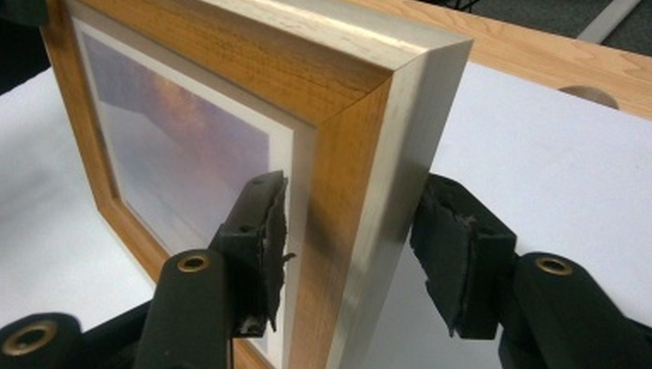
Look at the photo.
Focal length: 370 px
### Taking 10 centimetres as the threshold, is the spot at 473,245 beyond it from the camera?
no

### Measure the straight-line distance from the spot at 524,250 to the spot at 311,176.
19.7 centimetres

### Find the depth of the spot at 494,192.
26.0 centimetres

